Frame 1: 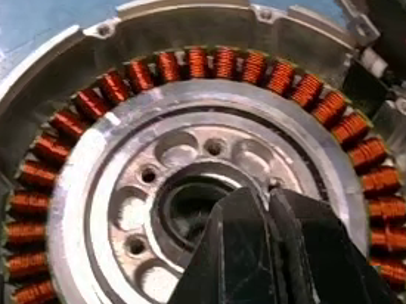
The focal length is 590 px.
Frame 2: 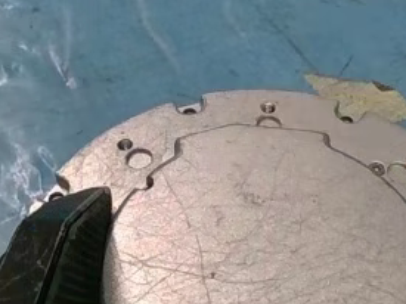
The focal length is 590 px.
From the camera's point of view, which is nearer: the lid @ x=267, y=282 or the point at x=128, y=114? lid @ x=267, y=282
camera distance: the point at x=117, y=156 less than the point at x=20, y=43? yes
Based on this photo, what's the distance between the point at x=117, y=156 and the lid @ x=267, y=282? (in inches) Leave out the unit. 1.6
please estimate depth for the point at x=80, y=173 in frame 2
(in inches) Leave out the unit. 4.4
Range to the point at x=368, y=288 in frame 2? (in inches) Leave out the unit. 3.6
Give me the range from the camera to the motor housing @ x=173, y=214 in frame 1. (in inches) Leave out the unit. 4.6
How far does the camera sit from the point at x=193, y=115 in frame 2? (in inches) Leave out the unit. 4.9
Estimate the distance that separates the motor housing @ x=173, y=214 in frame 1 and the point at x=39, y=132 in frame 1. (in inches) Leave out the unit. 1.3
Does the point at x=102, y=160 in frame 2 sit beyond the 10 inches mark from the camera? no
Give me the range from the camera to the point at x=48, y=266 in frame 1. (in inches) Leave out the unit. 4.4
